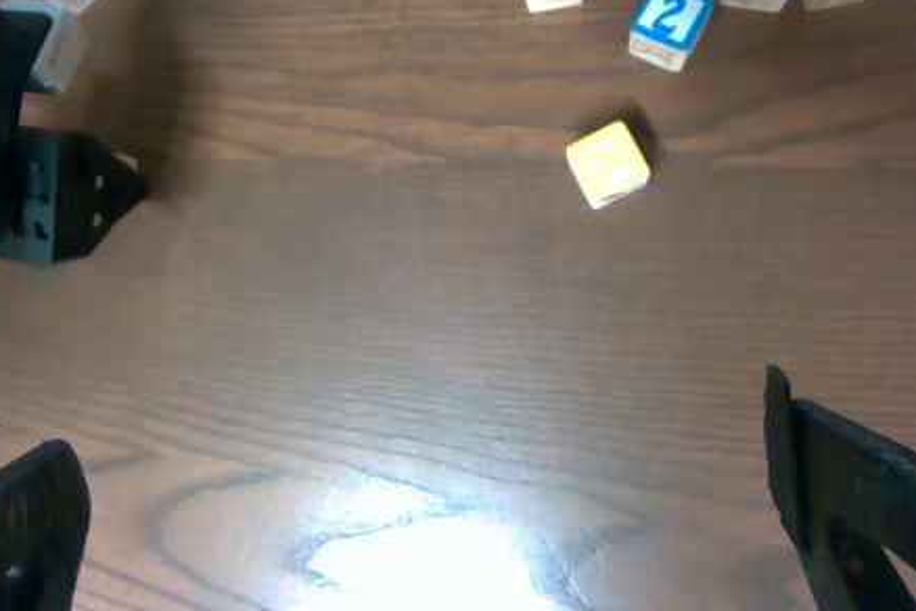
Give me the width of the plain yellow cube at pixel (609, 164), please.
3.2 cm.
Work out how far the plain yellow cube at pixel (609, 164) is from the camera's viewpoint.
32.5 cm.
